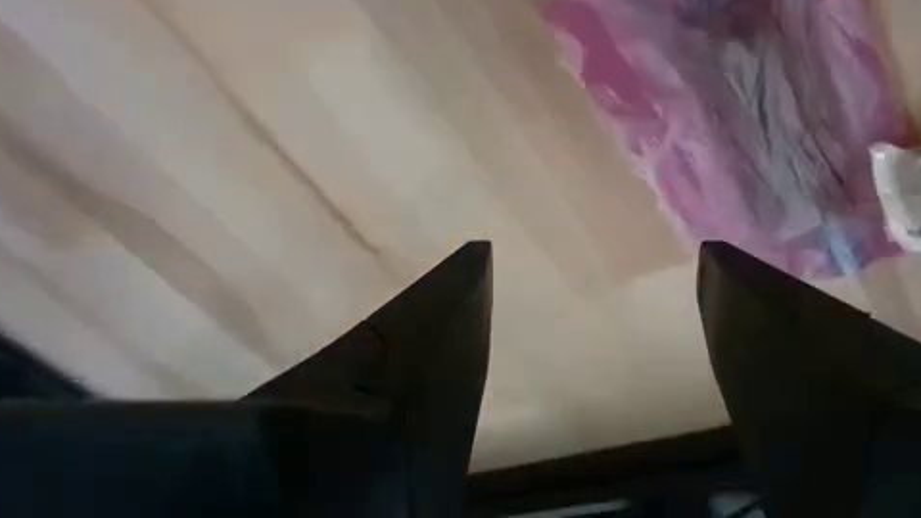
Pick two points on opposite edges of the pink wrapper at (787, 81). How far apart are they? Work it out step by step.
Real size ≈ 6.3 cm
Edge pixels: (639, 170), (875, 30)
Size in pixels = √((875 - 639)² + (170 - 30)²) = 274 px
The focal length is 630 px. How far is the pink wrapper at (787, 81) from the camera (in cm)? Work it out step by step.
Distance from the camera = focal length · real size / size in pixels = 630 · 6.3 / 274 = 14.5 cm
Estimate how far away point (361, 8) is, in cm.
14.8
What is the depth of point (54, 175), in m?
0.196
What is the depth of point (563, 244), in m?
0.184
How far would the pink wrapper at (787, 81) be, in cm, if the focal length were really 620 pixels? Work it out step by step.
Distance from the camera = focal length · real size / size in pixels = 620 · 6.3 / 274 = 14.3 cm
